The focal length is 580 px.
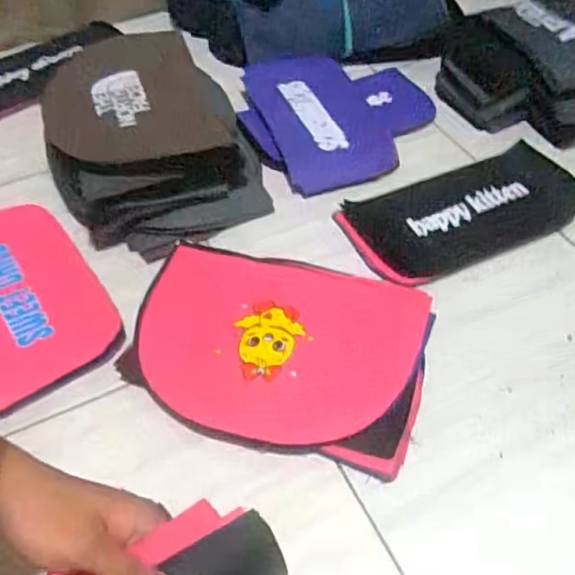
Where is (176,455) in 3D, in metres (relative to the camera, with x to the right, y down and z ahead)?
(-0.107, 0.162, 0.560)

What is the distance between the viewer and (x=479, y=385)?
58.1 cm

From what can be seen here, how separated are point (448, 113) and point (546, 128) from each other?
14.7cm

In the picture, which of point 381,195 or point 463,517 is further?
point 381,195

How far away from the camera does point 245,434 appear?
1.726 feet

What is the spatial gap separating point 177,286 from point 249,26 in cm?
58.1

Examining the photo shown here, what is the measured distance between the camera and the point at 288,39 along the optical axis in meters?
1.040

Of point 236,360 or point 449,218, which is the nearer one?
point 236,360

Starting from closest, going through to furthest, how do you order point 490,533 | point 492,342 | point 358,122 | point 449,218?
1. point 490,533
2. point 492,342
3. point 449,218
4. point 358,122

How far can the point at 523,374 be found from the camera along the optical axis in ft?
1.933

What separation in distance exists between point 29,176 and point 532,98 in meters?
0.747

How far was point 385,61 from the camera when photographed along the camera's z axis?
1.017 metres

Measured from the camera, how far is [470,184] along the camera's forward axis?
30.06 inches

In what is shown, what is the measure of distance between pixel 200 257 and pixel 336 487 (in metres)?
0.300

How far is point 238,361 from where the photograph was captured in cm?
57.3

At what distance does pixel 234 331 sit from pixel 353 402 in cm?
14.5

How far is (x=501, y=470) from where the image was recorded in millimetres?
529

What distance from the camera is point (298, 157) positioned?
84.2 cm

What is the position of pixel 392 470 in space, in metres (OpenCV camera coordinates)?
(0.095, 0.166, 0.518)

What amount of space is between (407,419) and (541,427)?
0.424 feet

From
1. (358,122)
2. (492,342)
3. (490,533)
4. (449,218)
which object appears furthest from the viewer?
(358,122)

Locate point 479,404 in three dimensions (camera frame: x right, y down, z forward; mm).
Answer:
(190, 116, 567)

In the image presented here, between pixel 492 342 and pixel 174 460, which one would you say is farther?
pixel 492 342
